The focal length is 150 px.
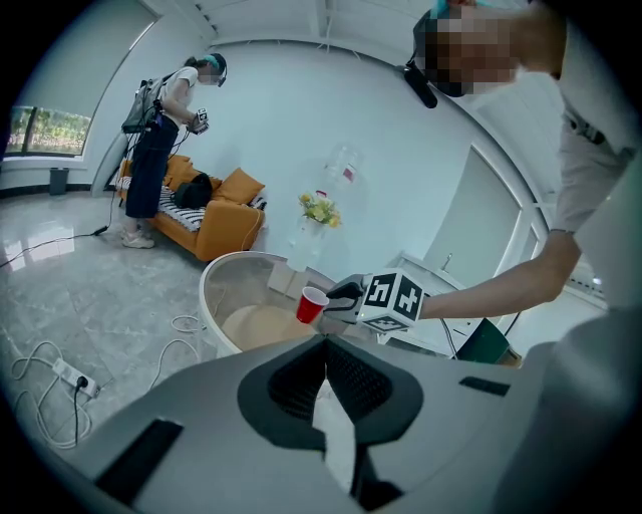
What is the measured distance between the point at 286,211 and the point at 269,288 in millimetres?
927

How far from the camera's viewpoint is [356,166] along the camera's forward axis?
1058mm

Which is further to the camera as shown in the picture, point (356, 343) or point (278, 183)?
point (278, 183)

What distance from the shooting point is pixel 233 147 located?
1229 millimetres

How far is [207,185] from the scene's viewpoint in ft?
3.401

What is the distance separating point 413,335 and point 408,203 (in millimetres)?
1193

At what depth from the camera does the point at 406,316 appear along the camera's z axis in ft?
0.616

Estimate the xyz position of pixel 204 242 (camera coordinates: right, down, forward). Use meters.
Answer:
(-0.736, -0.096, 0.788)

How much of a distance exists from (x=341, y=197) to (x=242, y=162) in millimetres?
1078

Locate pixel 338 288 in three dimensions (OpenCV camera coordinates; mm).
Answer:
(32, 68, 334)

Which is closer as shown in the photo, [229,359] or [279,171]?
[229,359]

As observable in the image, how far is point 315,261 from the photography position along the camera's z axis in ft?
3.782

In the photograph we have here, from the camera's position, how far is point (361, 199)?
51.40 inches

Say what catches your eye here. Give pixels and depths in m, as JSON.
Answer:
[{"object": "round counter", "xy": [208, 291], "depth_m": 0.298}]

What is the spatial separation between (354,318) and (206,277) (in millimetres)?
369

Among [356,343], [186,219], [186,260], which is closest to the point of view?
[356,343]

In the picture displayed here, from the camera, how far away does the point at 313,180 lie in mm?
1287

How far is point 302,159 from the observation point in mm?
1246
